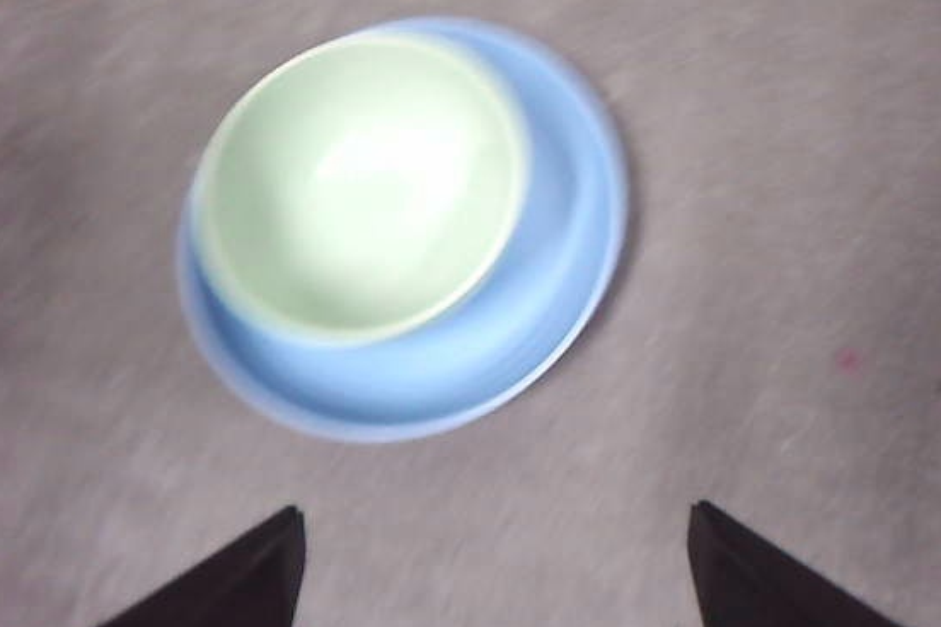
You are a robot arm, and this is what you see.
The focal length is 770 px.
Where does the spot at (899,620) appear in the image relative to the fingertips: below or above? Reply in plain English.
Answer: In the image, the spot at (899,620) is below the fingertips.
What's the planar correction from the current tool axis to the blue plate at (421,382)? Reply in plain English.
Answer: The sideways and vertical offset from the gripper's axis to the blue plate at (421,382) is 3.4cm left and 7.0cm down.
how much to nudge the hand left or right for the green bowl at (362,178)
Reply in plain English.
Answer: The sideways correction needed to align the end effector with the green bowl at (362,178) is 6.6cm left.
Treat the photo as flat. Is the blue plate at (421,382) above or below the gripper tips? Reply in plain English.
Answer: In the photo, the blue plate at (421,382) is above the gripper tips.
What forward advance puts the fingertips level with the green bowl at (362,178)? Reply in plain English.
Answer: Along the tool axis, the green bowl at (362,178) sits beyond the tool tip by 28.5cm.
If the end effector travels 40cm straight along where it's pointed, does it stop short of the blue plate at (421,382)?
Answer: No
